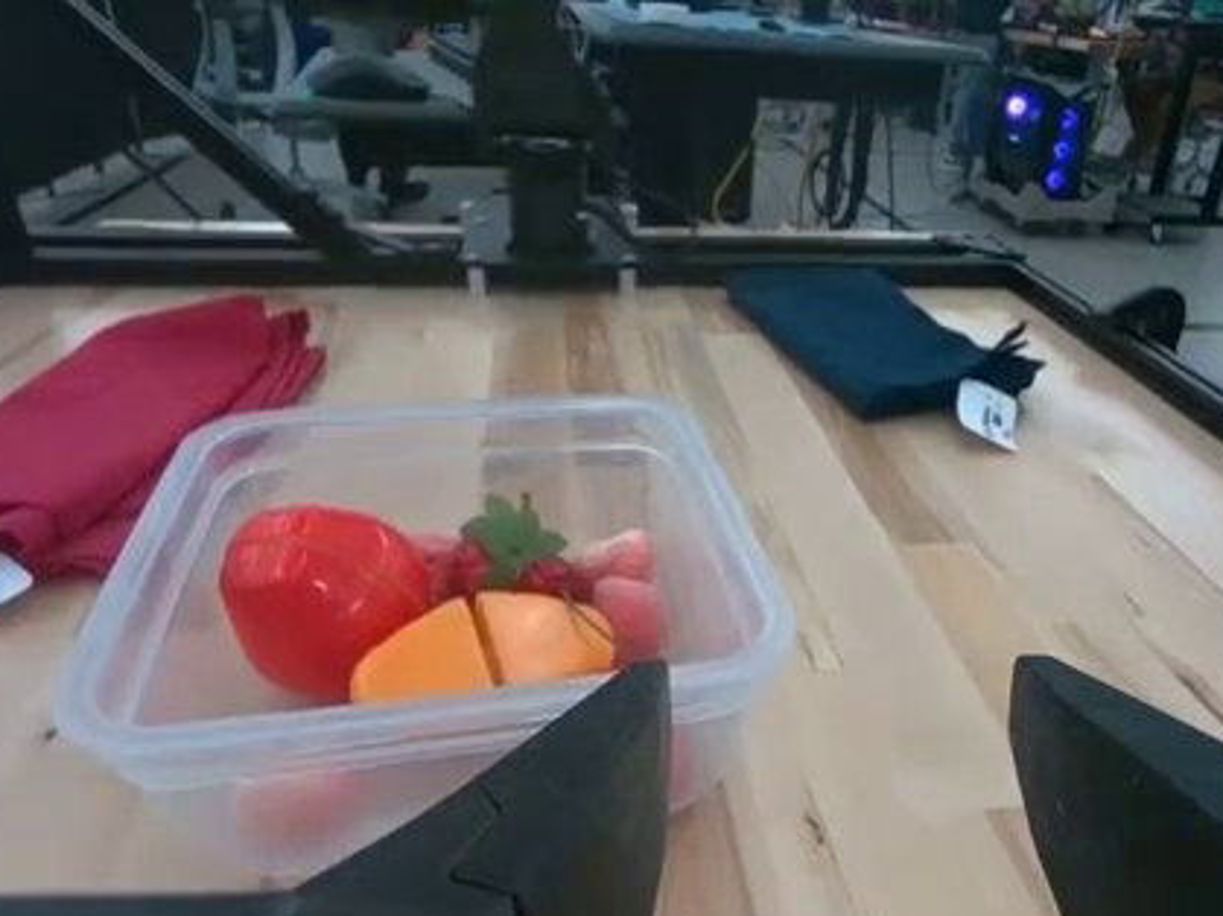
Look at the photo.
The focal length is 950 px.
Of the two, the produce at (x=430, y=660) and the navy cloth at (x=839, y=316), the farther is the navy cloth.
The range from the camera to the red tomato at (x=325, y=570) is 0.280 meters.
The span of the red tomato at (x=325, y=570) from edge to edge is 0.055 meters.
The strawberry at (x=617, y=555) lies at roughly 0.335 meters from the camera.
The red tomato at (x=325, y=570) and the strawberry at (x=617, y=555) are 0.096 meters apart.
